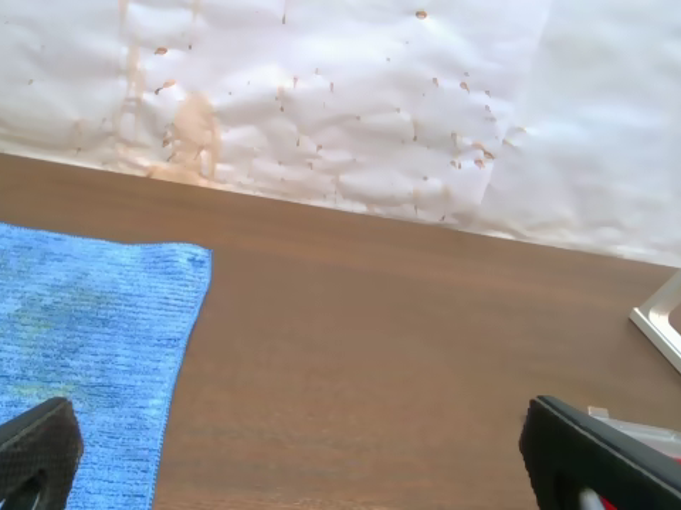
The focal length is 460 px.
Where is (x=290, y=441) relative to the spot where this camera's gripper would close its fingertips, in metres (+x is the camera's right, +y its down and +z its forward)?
(-0.022, 0.083, 0.196)

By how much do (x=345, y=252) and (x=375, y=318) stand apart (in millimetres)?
118

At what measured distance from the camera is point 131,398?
284 mm

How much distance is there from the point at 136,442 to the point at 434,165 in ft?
1.617

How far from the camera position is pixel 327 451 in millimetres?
293

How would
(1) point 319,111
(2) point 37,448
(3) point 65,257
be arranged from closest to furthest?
1. (2) point 37,448
2. (3) point 65,257
3. (1) point 319,111

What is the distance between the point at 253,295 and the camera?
0.418 metres

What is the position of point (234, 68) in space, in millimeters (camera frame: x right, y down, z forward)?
(-128, -226, 546)

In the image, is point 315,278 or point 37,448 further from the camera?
point 315,278

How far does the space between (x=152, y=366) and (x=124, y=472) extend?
8.1 centimetres

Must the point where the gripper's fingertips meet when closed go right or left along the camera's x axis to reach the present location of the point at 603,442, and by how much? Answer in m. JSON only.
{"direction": "right", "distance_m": 0.052}

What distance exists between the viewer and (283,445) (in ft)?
0.945

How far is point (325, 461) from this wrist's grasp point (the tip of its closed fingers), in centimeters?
21.2

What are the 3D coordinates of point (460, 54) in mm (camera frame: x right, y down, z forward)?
(141, -238, 564)

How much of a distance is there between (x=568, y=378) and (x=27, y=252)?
0.494 metres

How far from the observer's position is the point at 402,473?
0.963ft

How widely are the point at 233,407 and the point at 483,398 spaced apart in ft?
0.646

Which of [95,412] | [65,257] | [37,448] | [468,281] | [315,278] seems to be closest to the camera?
[37,448]

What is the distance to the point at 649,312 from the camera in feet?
1.738

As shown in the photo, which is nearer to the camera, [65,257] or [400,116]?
[65,257]

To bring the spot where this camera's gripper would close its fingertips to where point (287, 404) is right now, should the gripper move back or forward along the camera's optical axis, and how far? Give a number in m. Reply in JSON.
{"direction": "forward", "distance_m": 0.222}

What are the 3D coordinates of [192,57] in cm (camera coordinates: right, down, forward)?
(-17.8, -23.8, 53.4)

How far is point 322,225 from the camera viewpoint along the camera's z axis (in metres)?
0.581

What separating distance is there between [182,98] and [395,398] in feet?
1.426

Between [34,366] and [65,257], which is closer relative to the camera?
[34,366]

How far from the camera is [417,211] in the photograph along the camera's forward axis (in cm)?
65.1

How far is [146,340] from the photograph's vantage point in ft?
1.087
